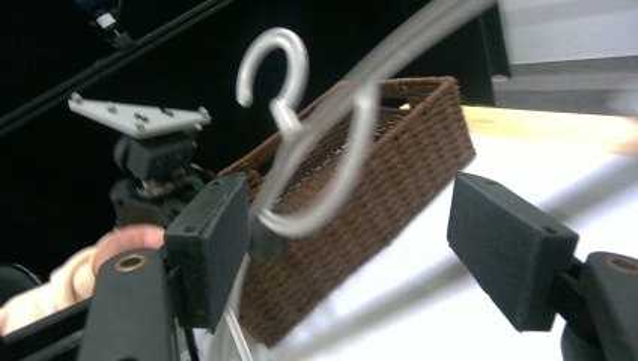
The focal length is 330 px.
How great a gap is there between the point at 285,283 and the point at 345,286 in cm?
7.6

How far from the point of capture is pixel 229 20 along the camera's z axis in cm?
106.1

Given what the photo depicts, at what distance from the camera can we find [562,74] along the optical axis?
1.572 m

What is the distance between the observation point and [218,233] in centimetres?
7.7

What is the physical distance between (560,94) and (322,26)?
3.676ft

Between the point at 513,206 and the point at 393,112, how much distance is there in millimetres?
488

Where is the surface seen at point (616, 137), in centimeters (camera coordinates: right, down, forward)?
(35.8, -5.1, 39.0)

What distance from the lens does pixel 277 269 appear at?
0.348 metres

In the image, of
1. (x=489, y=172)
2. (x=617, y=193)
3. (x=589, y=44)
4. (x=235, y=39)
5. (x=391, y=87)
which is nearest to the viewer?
(x=617, y=193)

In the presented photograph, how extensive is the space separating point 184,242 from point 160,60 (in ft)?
3.668

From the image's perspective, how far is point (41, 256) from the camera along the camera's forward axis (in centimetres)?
103.6

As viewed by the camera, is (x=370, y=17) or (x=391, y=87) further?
(x=370, y=17)

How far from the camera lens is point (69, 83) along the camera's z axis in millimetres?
930

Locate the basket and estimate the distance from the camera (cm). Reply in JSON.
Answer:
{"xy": [376, 187], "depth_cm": 38.1}

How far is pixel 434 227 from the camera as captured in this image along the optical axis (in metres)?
0.394

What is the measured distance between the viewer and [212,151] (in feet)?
3.822

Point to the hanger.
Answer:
(301, 181)

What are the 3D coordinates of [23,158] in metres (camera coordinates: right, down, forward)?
(-0.849, -0.062, 0.934)

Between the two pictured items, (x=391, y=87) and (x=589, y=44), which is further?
(x=589, y=44)
